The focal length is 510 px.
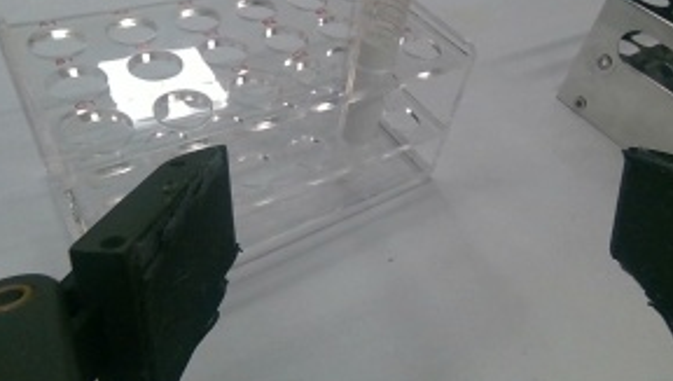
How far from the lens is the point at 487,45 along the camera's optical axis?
34.6 centimetres

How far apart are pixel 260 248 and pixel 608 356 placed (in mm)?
146

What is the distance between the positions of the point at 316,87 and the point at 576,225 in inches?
5.91

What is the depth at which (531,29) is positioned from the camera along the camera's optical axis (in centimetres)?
37.0

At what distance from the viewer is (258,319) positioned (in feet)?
0.628

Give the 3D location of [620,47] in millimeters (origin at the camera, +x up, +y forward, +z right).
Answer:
(79, 268, 158)

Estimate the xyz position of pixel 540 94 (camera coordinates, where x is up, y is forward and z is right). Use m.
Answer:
(0.061, 0.313, 0.131)

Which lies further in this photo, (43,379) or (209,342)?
(209,342)

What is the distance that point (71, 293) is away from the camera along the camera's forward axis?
2.68 inches

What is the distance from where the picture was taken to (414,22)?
209 millimetres

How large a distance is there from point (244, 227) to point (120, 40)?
0.270ft

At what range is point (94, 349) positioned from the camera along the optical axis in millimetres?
67

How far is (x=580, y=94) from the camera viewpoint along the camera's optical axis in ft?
0.968

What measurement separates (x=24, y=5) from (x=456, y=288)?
29.6 cm

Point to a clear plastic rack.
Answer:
[230,111]

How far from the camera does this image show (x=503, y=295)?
0.688ft

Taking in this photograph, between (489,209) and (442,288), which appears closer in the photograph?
(442,288)
